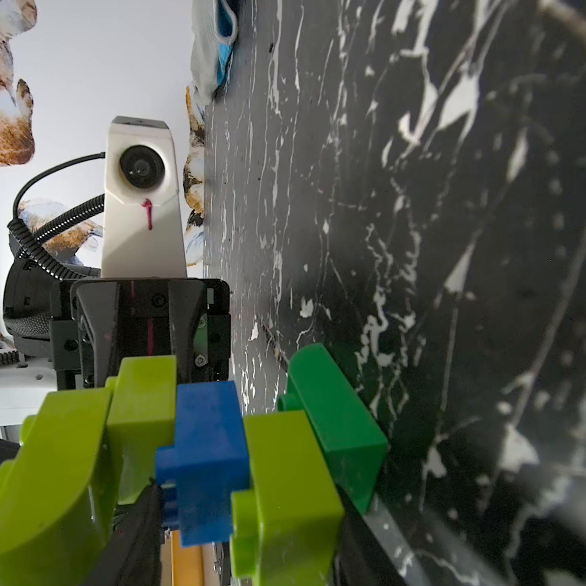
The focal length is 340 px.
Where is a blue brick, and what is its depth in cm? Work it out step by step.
Location: (204, 465)
Endpoints: (155, 467), (248, 460)
Span in pixels = sqrt((248 - 155)^2 + (467 - 460)^2) = 93 px
True span ≈ 2.1 cm
Depth = focal length * true span / span in pixels = 340 * 2.1 / 93 = 7.7 cm
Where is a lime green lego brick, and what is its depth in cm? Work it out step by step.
Location: (288, 513)
Endpoints: (231, 506), (342, 506)
Span in pixels = 342 - 231 = 111 px
True span ≈ 2.3 cm
Depth = focal length * true span / span in pixels = 340 * 2.3 / 111 = 7.0 cm
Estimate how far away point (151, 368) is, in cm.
10.3
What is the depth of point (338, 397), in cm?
9.1
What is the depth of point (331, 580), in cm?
8.3
